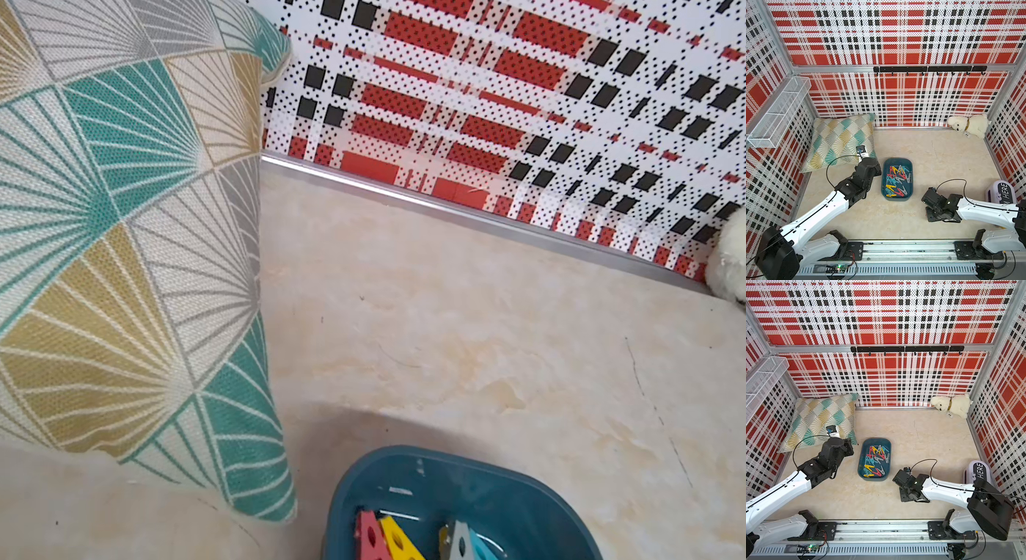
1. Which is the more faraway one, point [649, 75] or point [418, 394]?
point [649, 75]
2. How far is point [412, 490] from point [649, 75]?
456 mm
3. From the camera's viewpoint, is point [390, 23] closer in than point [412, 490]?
no
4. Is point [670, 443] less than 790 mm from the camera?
yes
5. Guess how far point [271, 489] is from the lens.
211 mm
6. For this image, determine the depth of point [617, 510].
407 mm
